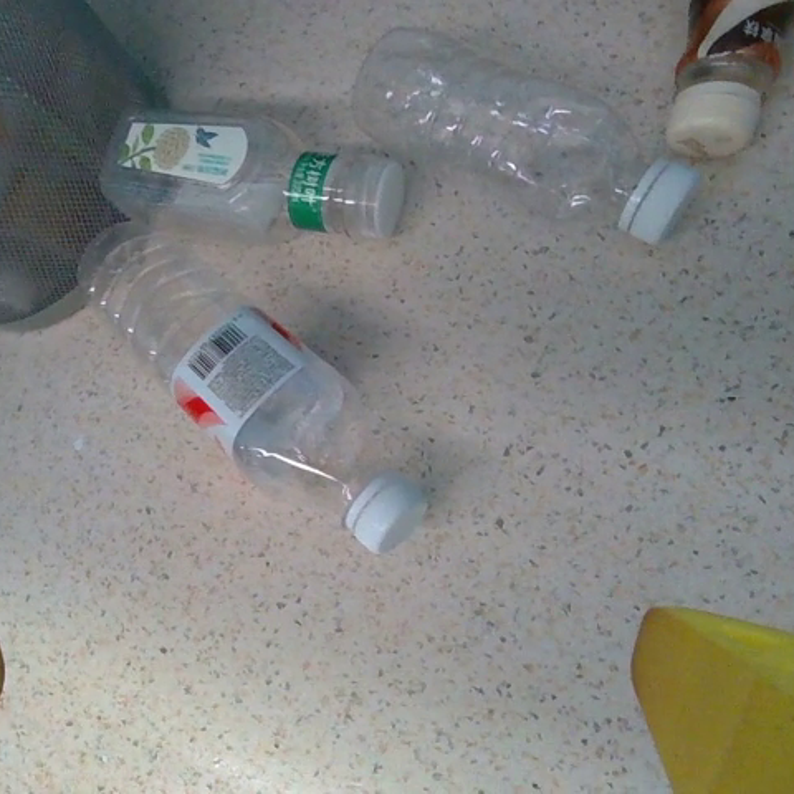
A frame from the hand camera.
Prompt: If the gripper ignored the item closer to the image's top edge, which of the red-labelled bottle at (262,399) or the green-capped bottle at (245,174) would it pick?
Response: the red-labelled bottle

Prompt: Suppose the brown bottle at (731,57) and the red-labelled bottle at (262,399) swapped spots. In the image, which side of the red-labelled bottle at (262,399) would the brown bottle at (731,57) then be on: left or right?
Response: left

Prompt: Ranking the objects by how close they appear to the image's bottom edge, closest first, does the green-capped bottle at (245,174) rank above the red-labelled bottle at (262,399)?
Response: no

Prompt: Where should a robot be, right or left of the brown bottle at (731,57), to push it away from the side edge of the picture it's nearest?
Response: right

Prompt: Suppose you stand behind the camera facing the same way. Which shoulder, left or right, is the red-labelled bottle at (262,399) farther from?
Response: right

